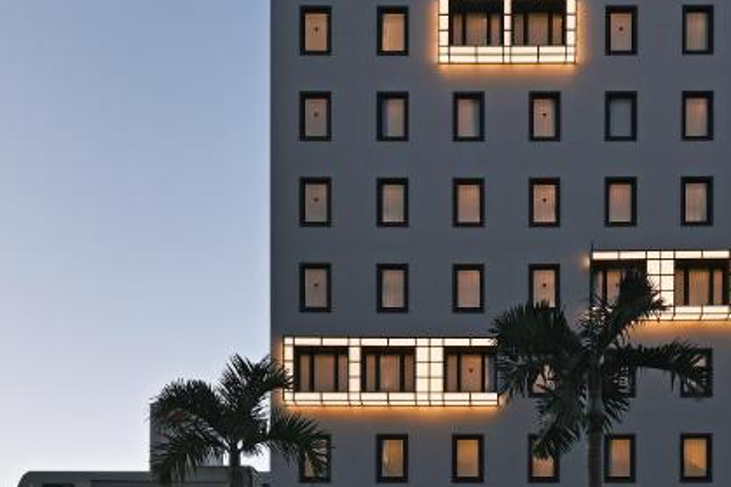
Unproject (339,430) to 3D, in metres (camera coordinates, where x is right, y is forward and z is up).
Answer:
(-1.03, 69.25, -7.40)

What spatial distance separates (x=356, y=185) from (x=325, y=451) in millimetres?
13243

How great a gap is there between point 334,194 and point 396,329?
236 inches

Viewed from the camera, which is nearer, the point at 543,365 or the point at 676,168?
the point at 543,365

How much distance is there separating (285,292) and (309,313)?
1.30 metres

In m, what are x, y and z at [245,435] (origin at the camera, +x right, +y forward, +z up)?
(-2.31, 33.80, -3.70)

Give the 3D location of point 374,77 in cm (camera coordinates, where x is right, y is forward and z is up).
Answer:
(38, 7083, 668)

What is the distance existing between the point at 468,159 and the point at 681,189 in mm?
8643

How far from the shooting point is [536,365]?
1289 inches

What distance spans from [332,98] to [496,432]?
589 inches

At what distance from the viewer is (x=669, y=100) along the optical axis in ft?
228

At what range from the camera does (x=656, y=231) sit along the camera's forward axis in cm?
6862

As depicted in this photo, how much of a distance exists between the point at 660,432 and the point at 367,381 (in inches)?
464

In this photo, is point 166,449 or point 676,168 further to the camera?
point 676,168

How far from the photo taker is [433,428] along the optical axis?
68.9 m

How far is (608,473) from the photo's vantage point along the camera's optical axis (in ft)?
221

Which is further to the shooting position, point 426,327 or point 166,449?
point 426,327

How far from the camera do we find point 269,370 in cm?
3428

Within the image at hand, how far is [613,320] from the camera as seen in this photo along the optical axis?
106 ft

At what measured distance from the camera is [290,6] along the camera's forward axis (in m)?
71.4

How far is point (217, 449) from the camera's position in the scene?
34386 mm
